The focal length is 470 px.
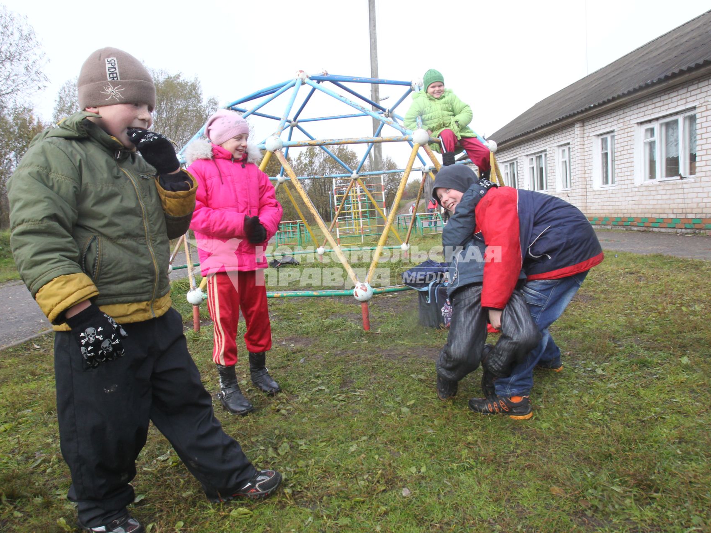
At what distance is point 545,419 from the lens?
2.39 m

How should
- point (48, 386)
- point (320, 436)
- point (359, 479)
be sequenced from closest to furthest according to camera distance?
point (359, 479), point (320, 436), point (48, 386)

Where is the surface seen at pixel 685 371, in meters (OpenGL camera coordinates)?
(1.93, -0.61, -2.82)

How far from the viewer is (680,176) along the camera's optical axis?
33.7 feet

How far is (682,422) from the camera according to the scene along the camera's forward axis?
88.0 inches

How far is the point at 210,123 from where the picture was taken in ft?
9.44

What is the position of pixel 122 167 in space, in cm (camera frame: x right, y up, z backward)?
(-84, 36, -168)

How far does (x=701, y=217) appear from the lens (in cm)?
972

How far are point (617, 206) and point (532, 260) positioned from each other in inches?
469

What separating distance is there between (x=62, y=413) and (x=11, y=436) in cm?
134

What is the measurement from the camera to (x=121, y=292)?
1.59 metres

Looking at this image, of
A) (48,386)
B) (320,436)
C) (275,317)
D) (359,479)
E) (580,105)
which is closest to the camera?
(359,479)

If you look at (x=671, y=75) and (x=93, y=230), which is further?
(x=671, y=75)

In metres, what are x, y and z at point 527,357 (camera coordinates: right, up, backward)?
(0.89, -0.47, -2.48)

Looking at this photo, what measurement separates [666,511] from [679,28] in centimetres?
1695

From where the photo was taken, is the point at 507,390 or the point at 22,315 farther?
the point at 22,315

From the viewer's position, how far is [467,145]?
511cm

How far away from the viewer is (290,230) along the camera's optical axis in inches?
661

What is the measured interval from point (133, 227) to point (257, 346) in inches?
56.1

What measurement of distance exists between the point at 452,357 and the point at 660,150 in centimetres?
1116

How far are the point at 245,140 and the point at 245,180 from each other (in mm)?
233

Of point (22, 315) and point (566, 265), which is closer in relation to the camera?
point (566, 265)

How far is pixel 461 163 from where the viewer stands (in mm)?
2711
